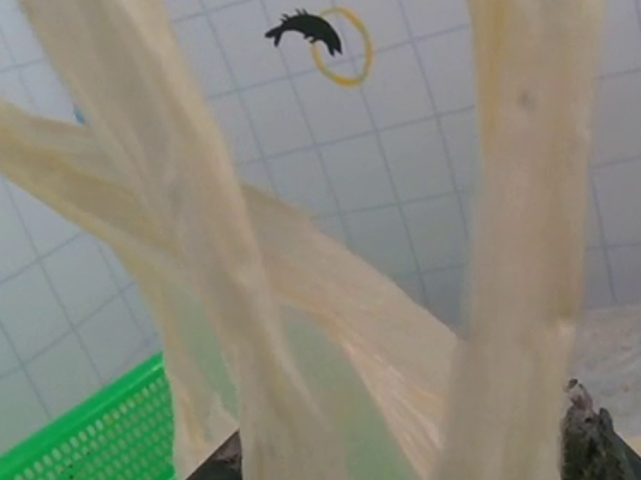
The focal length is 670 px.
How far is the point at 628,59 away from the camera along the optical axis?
1.939 feet

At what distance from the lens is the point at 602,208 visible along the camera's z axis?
2.163ft

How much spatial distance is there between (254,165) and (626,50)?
424 mm

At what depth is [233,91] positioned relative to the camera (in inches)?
30.13

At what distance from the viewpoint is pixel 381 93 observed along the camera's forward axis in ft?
2.297

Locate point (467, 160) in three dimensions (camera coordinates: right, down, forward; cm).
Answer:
(15.5, -8.4, 69.5)

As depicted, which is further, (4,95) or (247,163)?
(247,163)

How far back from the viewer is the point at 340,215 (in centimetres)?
78.2

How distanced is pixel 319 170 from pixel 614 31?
0.346 meters

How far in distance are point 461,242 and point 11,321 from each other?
0.459 metres

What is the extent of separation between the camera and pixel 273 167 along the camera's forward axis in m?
0.788

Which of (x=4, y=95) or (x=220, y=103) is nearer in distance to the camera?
(x=4, y=95)

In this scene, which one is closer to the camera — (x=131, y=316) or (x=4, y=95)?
(x=4, y=95)

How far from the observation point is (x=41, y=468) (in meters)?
0.548

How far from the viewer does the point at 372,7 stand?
66.4 cm

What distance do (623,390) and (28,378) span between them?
0.549 metres

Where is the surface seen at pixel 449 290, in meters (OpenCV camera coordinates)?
(0.150, 0.058, 0.768)

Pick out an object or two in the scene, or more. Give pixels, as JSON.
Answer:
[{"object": "handle strands", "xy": [523, 230]}]
